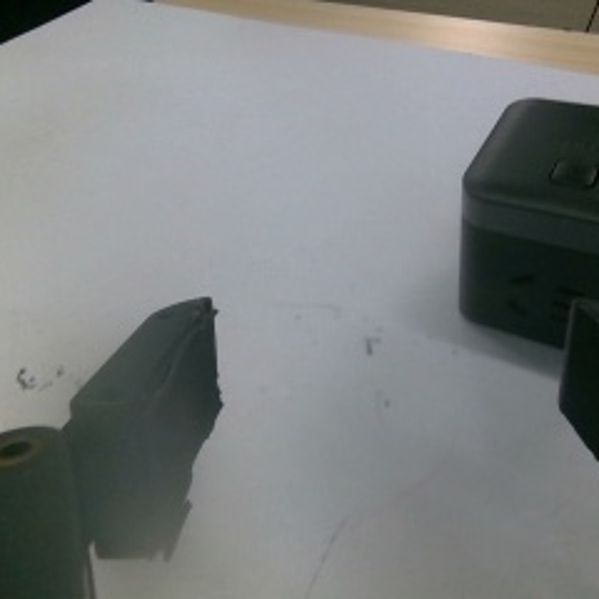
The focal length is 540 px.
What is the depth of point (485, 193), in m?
0.15
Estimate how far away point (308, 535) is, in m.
0.15
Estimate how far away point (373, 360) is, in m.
0.19
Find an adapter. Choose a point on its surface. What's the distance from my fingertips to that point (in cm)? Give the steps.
Where the fingertips would meet: pixel (383, 330), depth ≈ 11.2 cm
Adapter: pixel (582, 173), depth ≈ 15.2 cm
Forward = object depth − fingertip depth = 15.2 − 11.2 = 4.0 cm
Right of the fingertips ≈ 5.9 cm
Down from the fingertips ≈ -4.2 cm
Straight-line distance = √(forward² + right² + down²) = √(4.0² + 5.9² + (-4.2)²) = 8.3 cm
